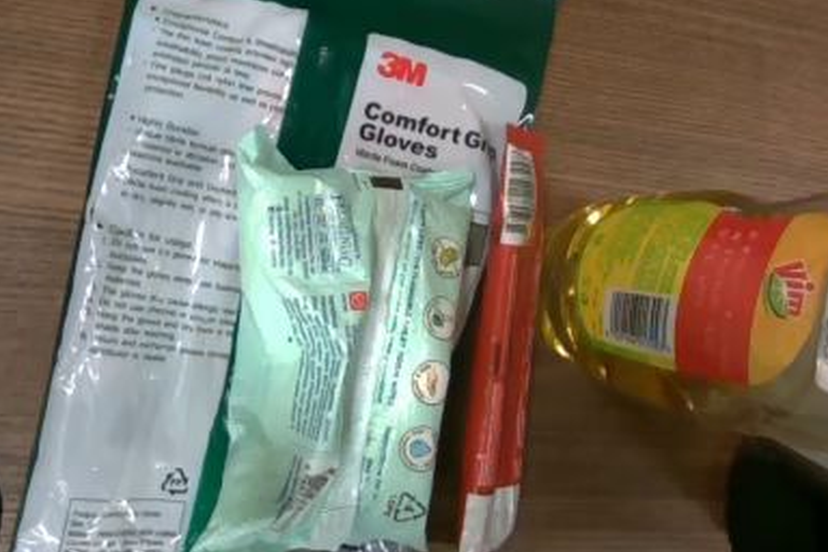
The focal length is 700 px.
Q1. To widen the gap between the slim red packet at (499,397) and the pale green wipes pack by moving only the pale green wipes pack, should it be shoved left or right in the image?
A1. left

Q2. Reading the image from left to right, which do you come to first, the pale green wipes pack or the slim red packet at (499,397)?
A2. the pale green wipes pack

